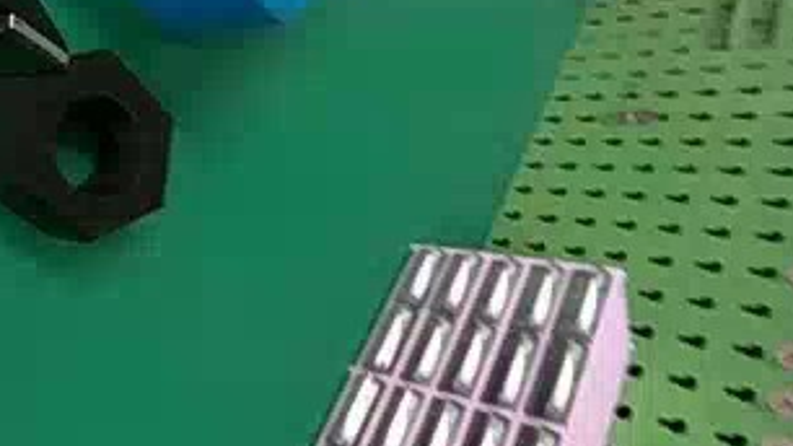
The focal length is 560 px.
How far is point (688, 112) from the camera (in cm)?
77.3
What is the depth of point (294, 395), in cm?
51.4
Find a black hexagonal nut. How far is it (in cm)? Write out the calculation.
Position in the image: (94, 97)
Endpoints: (71, 60), (71, 239)
Apparent size = 239 − 60 = 179 px
Physical size ≈ 8.8 cm
Distance from the camera = focal length × physical size ÷ apparent size = 560 × 8.8 ÷ 179 = 27.5 cm
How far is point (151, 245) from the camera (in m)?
0.372
